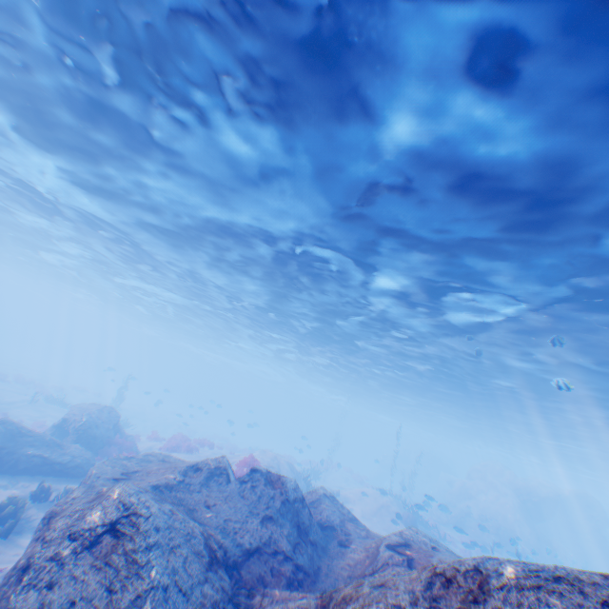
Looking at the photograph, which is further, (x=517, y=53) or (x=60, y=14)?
(x=60, y=14)

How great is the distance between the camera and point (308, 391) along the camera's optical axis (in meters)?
66.4

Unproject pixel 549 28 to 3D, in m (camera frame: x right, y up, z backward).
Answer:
(4.03, 4.54, -5.00)

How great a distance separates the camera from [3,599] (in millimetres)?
4785

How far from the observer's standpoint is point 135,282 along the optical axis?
30469mm

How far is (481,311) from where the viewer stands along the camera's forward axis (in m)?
13.5

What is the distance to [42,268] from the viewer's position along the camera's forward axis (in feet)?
137

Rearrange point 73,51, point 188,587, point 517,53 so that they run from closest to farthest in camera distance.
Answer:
point 188,587 → point 517,53 → point 73,51

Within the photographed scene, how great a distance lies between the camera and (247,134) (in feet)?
29.8

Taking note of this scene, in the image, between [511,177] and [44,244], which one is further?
[44,244]

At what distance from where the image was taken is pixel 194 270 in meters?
21.5

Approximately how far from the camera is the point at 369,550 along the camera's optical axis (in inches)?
282

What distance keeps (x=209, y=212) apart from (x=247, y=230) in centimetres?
185

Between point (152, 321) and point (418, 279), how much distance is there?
48.8 m

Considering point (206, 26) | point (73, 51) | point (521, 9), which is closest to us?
point (521, 9)

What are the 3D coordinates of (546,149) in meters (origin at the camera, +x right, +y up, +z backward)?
(5.31, 3.39, -6.67)

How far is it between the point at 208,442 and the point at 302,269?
1787 centimetres

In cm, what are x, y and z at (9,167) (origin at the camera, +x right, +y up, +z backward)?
(-1625, 751, -1675)

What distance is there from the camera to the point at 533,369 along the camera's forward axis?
672 inches

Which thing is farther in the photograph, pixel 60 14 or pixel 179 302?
pixel 179 302

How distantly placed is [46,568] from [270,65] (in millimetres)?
10535

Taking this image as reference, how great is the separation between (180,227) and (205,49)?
1008cm

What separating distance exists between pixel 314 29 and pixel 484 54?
3.30m
